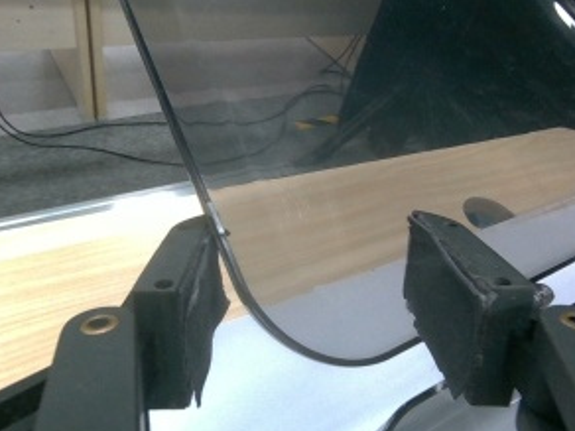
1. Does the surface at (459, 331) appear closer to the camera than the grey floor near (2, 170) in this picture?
Yes
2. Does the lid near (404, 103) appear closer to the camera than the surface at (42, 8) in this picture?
Yes
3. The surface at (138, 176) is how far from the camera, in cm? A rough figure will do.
119cm
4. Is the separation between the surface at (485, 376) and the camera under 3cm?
No
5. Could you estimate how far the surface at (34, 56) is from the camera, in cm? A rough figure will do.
140cm
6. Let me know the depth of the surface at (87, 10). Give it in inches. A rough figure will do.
43in
